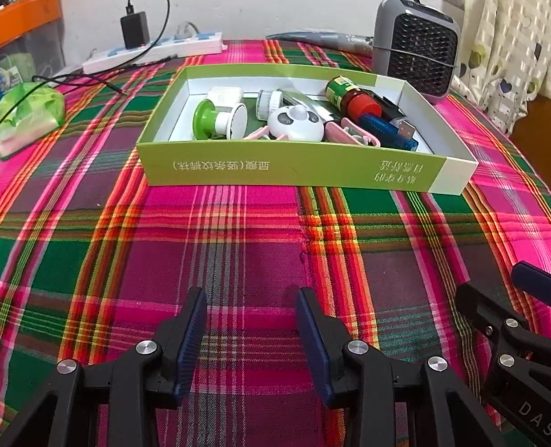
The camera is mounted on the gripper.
If you stretched a string from the point at 184,59 straight to the point at 265,148, how long would it be in centimeters? Reply in plain English.
About 33.0 centimetres, straight-line.
Give a pixel on a white panda gadget, and its distance along the optical axis in centimeters.
295,123, 19.4 centimetres
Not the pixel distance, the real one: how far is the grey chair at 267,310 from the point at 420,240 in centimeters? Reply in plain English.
I can't tell, because I don't see any grey chair.
Point to the white power strip, then give the depth in centimeters.
156,49, 35.1 centimetres
